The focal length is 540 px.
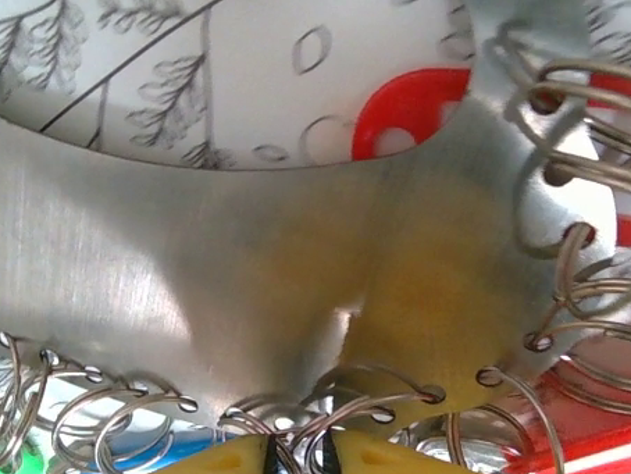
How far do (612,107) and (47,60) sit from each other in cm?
8.3

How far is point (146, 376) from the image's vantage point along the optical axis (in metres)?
0.103

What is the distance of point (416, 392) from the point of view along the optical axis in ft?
0.301

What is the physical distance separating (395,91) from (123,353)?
0.069 metres

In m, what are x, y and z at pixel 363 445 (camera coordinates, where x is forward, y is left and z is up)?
(0.082, -0.007, -0.032)

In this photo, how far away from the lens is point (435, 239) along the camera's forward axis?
0.267 ft

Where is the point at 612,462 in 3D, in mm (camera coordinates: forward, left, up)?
(92, -50, -38)

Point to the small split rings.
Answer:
(291, 452)

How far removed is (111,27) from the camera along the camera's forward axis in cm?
8.1

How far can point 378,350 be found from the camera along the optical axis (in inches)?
3.56

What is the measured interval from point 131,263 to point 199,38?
0.040 m

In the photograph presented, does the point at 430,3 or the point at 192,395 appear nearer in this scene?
the point at 430,3

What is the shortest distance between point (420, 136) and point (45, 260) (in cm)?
6.9

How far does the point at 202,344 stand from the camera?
97mm

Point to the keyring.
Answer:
(193, 237)

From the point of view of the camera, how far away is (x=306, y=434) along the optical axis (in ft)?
0.320

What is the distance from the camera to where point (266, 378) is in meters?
0.097
